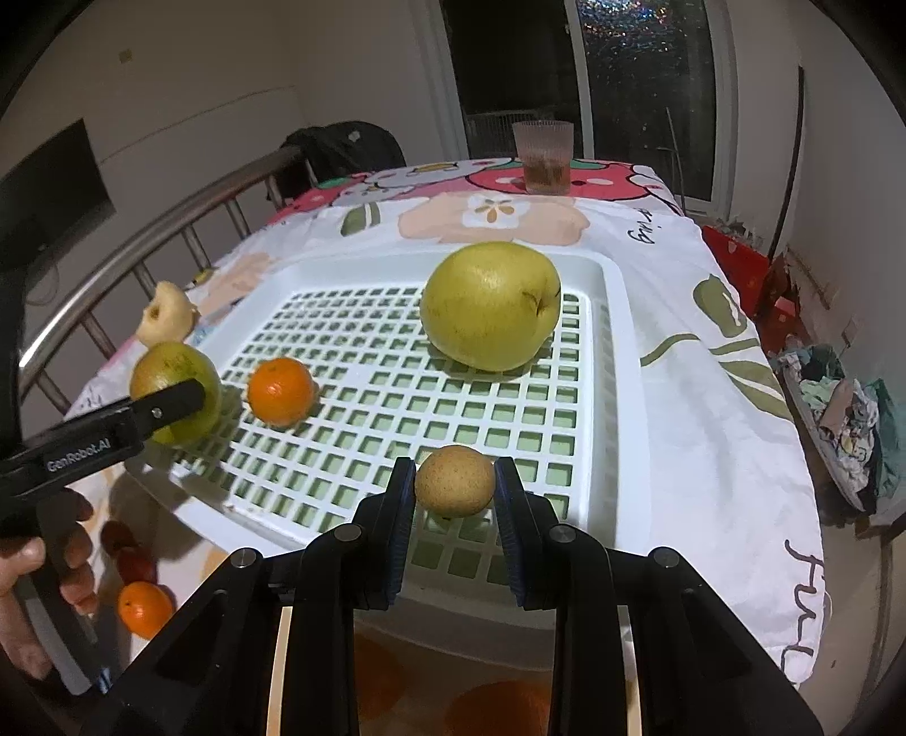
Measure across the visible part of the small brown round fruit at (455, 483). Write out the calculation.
Physical size ≈ 2.5 cm
Edge pixels: (455, 445), (455, 518)
Apparent size = 518 − 445 = 73 px
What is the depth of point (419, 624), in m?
0.087
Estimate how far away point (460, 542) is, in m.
0.130
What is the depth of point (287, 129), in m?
1.601
